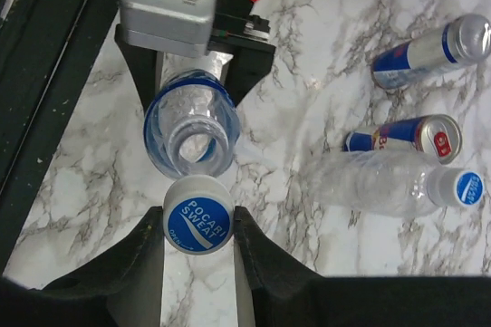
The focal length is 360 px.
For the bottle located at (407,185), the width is 2.3 inches.
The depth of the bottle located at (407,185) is 11.6 inches.
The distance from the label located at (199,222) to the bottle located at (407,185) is 8.9 inches.
